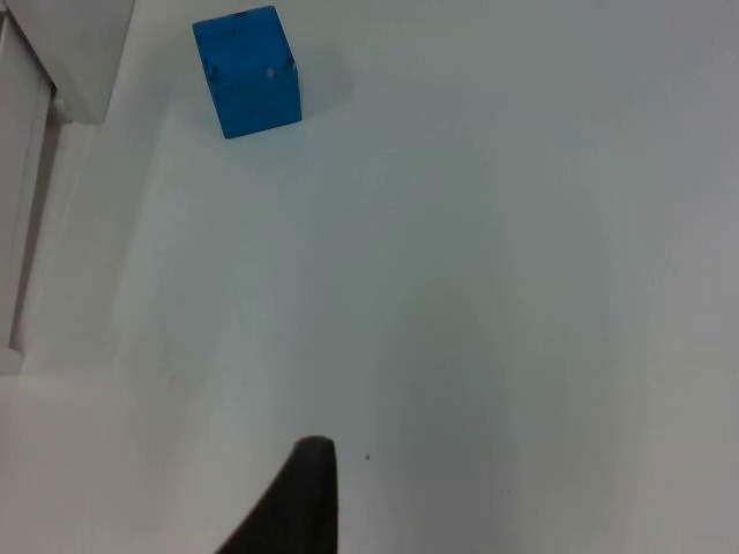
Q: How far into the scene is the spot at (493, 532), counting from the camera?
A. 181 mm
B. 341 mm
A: B. 341 mm
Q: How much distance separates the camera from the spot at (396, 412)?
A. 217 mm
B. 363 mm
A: B. 363 mm
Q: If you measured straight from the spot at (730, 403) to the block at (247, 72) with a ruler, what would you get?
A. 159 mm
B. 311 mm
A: B. 311 mm
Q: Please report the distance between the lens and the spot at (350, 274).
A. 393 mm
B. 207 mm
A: A. 393 mm
